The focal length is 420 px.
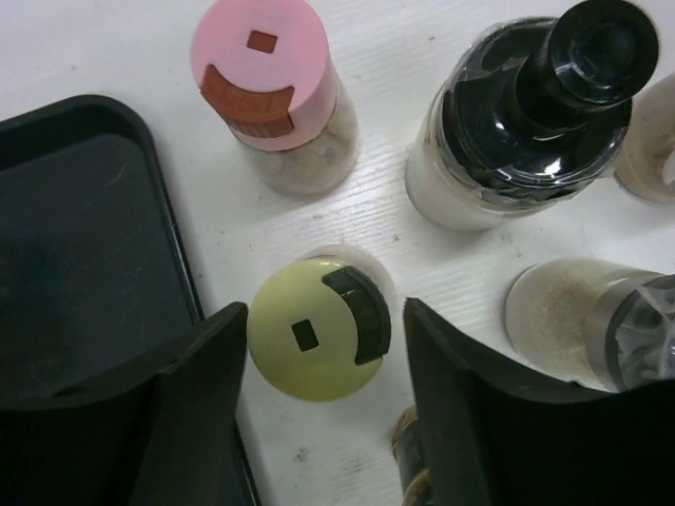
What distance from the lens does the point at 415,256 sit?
23.7 cm

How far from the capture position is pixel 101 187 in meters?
0.248

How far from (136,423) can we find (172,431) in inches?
0.61

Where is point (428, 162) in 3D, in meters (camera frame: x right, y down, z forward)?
(0.037, -0.038, 0.170)

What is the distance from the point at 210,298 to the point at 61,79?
164 millimetres

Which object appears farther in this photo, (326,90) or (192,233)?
(192,233)

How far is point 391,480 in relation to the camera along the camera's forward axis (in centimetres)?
23.6

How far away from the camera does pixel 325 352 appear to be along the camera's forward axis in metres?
0.132

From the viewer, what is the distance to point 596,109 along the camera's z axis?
0.318ft

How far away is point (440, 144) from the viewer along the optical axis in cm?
14.5

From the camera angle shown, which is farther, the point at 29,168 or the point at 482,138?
the point at 29,168

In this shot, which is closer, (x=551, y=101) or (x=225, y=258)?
(x=551, y=101)

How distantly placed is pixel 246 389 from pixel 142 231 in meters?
0.112

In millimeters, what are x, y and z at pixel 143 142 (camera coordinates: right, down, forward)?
(-106, -62, 223)

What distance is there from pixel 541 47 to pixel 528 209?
0.191 ft

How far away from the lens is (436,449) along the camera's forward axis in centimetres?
10.0

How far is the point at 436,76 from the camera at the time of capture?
238 millimetres
